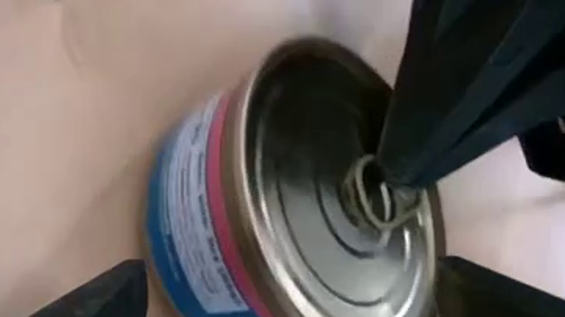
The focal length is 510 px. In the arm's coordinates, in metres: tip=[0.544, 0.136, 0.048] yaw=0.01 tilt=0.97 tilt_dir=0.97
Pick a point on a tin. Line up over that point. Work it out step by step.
Tin: pixel (297, 281)
Where the gripper would land: (256, 295)
Gap right in the picture ≈ 0.008 m
Gap up in the picture ≈ 0.003 m
Picture right, in the arm's axes = (cos(yaw), sin(yaw)) = (cos(0.01), sin(0.01)) = (1.000, 0.010)
Picture up, in the arm's axes = (-sin(yaw), cos(yaw)) = (-0.010, 1.000)
Move = gap right × picture right + gap up × picture up = 0.008 × (1.000, 0.010) + 0.003 × (-0.010, 1.000) = (0.008, 0.003) m
Target = tip + move = (0.544, 0.136) + (0.008, 0.003) = (0.552, 0.139) m
Length of the move = √(0.008² + 0.003²) = 0.009 m
Lined up to begin with (within 0.02 m)? 0.009 < 0.02, so yes
